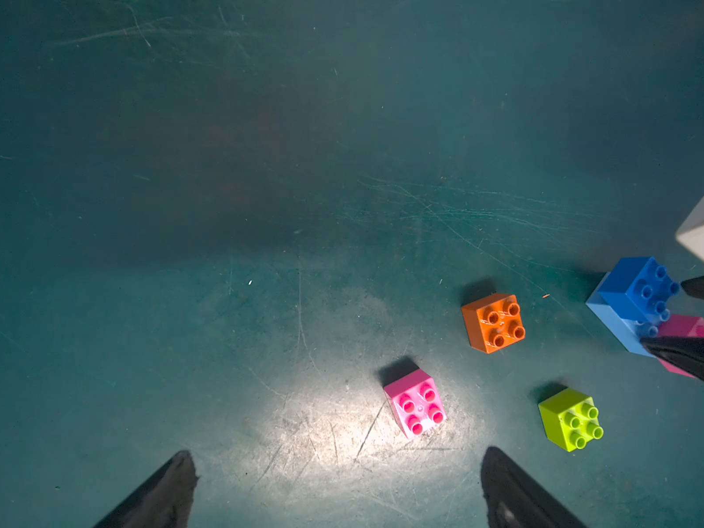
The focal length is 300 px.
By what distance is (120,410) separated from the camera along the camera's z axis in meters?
0.176

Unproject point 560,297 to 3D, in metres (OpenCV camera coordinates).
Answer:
(0.164, 0.025, 0.241)

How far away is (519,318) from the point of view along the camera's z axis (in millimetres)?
213

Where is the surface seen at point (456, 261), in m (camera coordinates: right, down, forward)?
(0.076, -0.001, 0.221)

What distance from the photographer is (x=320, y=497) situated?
0.670 ft

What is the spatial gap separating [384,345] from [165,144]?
0.615 feet

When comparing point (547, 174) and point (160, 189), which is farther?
point (547, 174)

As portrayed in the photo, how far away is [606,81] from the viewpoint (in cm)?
24.1

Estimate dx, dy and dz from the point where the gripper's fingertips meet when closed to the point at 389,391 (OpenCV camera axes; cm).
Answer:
(3.0, 2.8, 10.9)

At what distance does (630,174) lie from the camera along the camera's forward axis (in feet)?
0.818

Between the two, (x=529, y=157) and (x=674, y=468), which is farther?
(x=674, y=468)

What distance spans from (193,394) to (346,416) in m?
0.104

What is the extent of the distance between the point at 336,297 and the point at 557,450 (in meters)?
0.223

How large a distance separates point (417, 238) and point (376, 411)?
0.120 meters

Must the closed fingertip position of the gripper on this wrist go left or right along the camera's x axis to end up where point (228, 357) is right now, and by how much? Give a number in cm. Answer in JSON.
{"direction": "left", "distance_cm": 7.7}

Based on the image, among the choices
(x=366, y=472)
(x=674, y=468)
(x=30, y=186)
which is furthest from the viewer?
(x=674, y=468)

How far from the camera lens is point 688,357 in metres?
0.197

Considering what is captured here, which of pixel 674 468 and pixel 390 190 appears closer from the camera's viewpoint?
pixel 390 190

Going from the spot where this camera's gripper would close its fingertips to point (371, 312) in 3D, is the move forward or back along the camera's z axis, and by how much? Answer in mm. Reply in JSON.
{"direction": "forward", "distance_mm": 115}

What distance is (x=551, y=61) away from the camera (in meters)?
0.231

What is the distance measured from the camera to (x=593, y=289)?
246 millimetres

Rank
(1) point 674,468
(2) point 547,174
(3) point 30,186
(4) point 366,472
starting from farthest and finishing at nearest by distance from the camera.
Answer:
1. (1) point 674,468
2. (2) point 547,174
3. (4) point 366,472
4. (3) point 30,186

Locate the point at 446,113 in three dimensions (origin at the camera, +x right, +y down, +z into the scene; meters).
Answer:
(0.066, -0.098, 0.215)

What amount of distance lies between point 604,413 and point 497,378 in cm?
10.9

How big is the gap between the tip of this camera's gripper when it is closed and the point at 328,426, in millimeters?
124

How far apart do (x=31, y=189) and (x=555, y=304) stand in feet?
1.184

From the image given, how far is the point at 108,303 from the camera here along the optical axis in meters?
0.173
